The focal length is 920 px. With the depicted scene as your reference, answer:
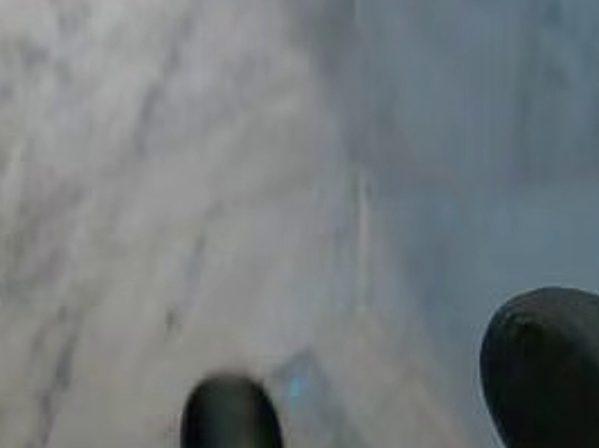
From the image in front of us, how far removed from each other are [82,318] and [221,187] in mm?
133

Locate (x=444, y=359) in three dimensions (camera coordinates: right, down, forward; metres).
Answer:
(0.099, 0.095, 0.656)

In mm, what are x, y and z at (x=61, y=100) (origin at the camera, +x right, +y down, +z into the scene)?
(-166, -87, 630)

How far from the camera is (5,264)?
61.6 centimetres

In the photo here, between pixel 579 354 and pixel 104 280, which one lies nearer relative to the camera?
pixel 579 354

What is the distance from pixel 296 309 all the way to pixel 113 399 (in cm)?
14.1

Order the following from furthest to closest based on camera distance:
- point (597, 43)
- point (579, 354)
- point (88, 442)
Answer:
point (597, 43) > point (88, 442) > point (579, 354)

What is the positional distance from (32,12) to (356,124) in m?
0.241

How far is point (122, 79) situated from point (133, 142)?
0.148ft

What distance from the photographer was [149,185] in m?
0.634

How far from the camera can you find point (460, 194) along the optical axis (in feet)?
2.190

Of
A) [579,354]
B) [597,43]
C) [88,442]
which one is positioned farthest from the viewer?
[597,43]

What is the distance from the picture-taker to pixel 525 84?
2.236 feet

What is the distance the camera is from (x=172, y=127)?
640 millimetres

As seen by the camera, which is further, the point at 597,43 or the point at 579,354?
the point at 597,43

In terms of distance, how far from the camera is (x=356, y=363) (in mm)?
647

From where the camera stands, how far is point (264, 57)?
2.147ft

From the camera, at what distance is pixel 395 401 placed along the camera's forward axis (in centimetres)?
64.9

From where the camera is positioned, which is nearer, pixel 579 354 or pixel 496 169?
pixel 579 354

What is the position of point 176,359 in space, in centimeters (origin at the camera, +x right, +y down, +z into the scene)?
(-8.5, 9.4, 62.8)

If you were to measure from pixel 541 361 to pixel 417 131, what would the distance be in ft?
1.896

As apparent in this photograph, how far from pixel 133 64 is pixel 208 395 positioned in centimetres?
23.5

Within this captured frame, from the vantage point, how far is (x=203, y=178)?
641mm
